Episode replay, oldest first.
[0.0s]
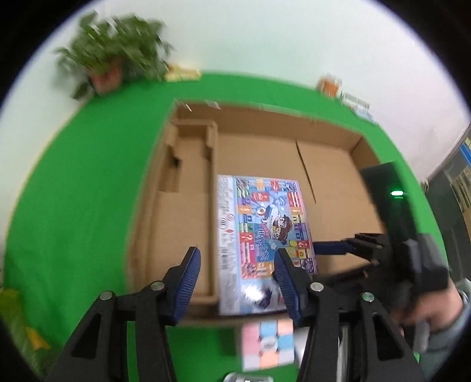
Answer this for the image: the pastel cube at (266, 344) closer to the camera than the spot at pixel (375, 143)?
yes
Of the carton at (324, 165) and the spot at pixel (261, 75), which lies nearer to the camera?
the carton at (324, 165)
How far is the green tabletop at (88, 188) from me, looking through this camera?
10.3 in
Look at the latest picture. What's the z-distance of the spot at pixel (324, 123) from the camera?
13.6 in
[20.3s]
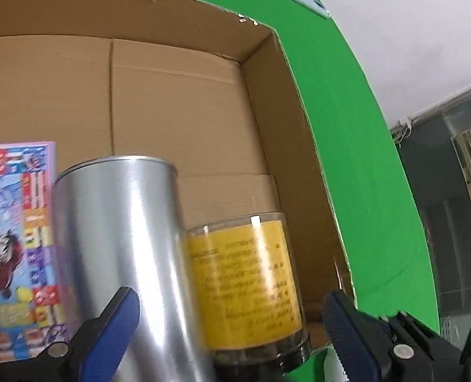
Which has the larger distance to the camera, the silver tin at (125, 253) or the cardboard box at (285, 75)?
the cardboard box
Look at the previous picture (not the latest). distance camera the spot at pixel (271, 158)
13.3 in
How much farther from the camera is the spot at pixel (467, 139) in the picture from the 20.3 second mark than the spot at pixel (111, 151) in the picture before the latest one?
54.3 in
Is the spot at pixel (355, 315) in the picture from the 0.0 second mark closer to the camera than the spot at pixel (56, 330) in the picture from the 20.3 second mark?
yes
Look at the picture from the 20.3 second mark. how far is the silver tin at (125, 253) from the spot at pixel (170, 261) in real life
1.0 in
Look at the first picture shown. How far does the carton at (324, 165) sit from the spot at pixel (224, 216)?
10.3 in
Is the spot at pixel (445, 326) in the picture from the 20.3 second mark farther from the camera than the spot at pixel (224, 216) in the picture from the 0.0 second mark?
yes
